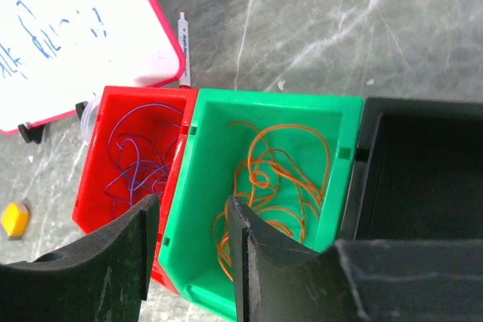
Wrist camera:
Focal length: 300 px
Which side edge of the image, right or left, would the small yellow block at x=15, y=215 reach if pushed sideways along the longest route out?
right
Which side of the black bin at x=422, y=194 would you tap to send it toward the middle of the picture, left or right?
right
